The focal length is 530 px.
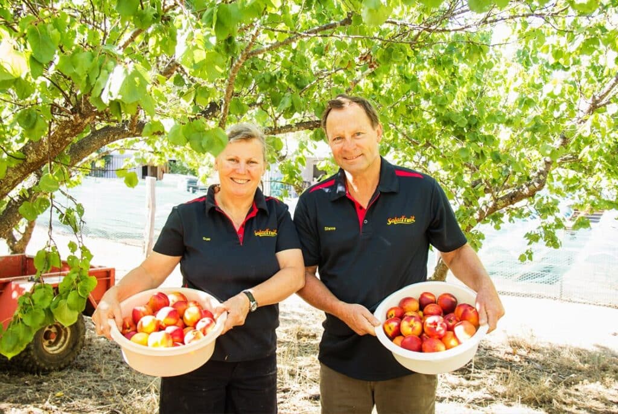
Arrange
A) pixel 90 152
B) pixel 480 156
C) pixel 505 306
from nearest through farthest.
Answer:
pixel 90 152 → pixel 480 156 → pixel 505 306

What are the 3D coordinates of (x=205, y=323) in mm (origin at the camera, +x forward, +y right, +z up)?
(2277, -442, -499)

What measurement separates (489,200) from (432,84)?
1516mm

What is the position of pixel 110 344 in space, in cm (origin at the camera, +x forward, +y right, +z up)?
(680, -254, -176)

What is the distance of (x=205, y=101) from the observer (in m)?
2.34

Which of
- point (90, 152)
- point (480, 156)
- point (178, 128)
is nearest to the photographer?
point (178, 128)

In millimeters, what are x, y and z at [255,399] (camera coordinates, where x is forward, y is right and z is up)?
(2506, -251, -903)

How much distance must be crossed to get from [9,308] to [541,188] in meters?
5.64

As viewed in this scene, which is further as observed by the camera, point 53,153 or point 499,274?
point 499,274

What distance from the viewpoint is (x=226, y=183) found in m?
2.52

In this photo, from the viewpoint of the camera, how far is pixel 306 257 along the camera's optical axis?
2713mm

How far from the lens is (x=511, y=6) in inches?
151

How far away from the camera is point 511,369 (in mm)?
6422

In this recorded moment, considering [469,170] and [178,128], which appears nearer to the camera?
[178,128]

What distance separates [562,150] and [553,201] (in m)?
2.11

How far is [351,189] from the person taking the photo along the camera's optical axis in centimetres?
270

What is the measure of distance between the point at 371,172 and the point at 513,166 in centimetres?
255

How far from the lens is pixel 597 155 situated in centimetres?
563

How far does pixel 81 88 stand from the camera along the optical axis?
68.2 inches

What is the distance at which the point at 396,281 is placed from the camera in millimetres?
2607

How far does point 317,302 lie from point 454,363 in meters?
0.68

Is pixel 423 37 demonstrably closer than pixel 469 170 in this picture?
Yes

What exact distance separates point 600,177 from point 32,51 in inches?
278
